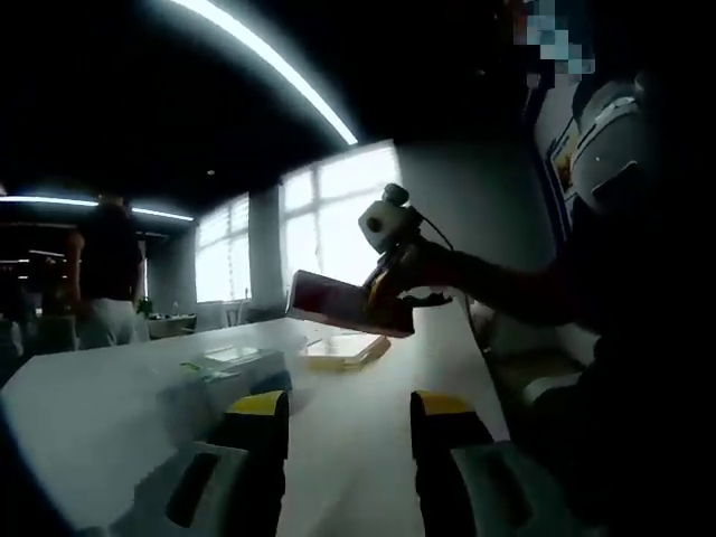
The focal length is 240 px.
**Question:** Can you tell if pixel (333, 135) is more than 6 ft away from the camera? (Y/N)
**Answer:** Y.

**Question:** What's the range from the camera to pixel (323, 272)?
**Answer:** Depth: 8.9 ft.

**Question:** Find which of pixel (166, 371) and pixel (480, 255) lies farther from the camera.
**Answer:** Pixel (480, 255) is further away.

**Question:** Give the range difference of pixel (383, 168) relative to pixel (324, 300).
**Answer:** 7.2 ft behind.

